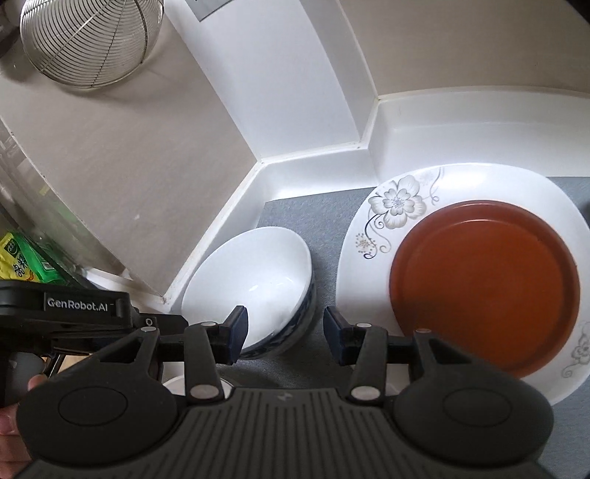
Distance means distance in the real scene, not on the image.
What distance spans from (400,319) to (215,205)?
0.232 meters

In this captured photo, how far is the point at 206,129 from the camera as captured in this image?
287 mm

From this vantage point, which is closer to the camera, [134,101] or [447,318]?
[447,318]

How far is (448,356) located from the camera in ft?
0.233

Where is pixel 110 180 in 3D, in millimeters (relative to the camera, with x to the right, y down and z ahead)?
(-154, -59, 201)

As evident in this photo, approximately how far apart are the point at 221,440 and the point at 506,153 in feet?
1.256

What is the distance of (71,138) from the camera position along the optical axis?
16.2cm

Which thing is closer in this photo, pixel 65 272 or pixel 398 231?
pixel 398 231

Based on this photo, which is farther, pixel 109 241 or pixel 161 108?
pixel 161 108

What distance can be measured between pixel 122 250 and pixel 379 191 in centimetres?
23.8

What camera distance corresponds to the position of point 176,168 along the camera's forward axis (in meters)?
0.259

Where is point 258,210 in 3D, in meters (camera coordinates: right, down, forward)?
(-0.035, -0.047, 0.349)

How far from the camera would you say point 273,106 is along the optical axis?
0.291 metres

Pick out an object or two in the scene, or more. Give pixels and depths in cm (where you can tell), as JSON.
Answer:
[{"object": "green packet", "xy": [42, 265]}, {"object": "red-brown plate", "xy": [483, 286], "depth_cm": 16.3}, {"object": "white flowered plate", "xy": [399, 206], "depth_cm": 23.2}, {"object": "wire strainer", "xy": [88, 40]}, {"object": "white corner post", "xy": [295, 93], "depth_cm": 26.9}]

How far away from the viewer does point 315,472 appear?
0.035 meters

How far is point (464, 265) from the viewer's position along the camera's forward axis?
0.593 ft

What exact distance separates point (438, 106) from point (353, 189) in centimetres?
20.2

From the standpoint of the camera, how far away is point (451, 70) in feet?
0.898
